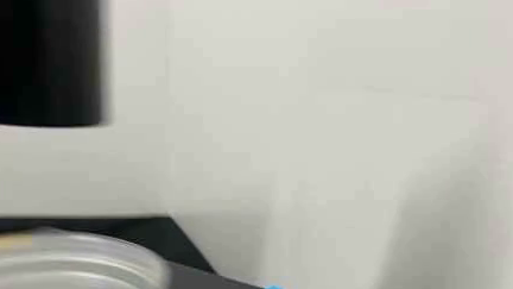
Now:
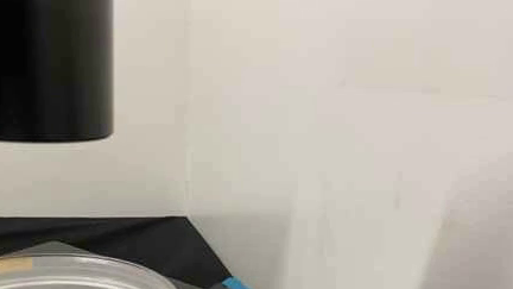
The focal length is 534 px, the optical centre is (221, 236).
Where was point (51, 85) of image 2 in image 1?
[57, 79]
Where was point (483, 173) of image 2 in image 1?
[436, 160]
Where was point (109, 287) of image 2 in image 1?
[103, 262]
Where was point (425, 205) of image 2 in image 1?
[388, 192]
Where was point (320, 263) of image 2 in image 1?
[295, 252]
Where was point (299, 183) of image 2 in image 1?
[275, 178]
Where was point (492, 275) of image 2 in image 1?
[445, 252]
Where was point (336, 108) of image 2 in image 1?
[307, 106]
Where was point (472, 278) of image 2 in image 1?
[428, 256]
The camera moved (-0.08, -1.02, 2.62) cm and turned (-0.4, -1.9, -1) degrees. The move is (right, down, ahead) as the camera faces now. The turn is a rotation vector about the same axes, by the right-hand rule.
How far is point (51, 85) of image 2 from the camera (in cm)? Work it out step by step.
Match in image 1: (57, 79)
Lens distortion: small
Corrected for the turn = (57, 79) rotated by (0.4, 1.9, 1) degrees = (79, 74)
Disparity in x = 79 − 51 = 28 px
Pixels from centre = 79 − 221 = -142 px
Depth = (focal length × move right − pixels from centre × move ahead) / disparity = (534 × (-0.08) − (-142) × 2.62) / 28 = (-42.72 − (-372.04)) / 28 = 329.32 / 28 = 11.8 cm
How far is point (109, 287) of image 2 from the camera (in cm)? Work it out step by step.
Match in image 1: (103, 262)
Lens distortion: small
Corrected for the turn = (103, 262) rotated by (0.4, 1.9, 1) degrees = (121, 256)
Disparity in y = 256 − 287 = -31 px
Pixels from centre = 256 − 236 = 20 px
Depth = (focal length × move down − pixels from centre × move ahead) / disparity = (534 × (-1.02) − 20 × 2.62) / (-31) = (-544.68 − 52.4) / (-31) = -597.08 / (-31) = 19.3 cm
